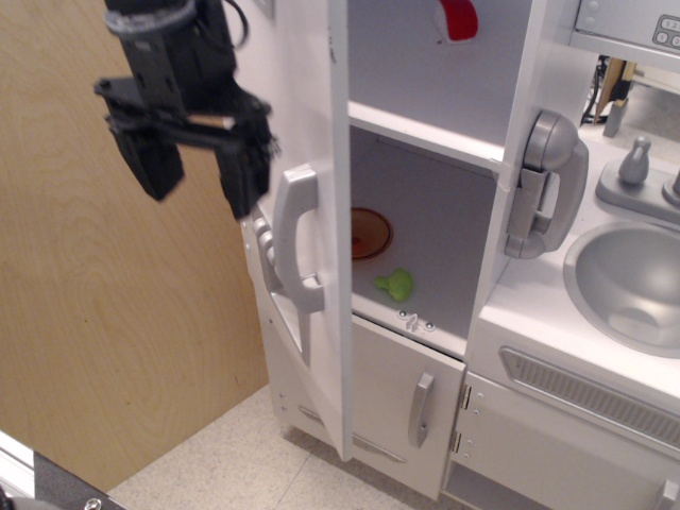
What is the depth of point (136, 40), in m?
0.29
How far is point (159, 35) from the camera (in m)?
0.28
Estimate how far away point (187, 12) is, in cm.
28.0
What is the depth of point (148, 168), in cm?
35.0
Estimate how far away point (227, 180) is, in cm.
32.4
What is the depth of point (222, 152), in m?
0.31
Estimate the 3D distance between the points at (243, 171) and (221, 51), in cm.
6.1
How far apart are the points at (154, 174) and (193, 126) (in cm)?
4.4
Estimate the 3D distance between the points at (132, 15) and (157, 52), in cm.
1.8
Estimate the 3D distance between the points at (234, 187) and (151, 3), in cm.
9.4
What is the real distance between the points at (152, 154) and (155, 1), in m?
0.10
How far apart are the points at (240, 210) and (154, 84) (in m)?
0.08
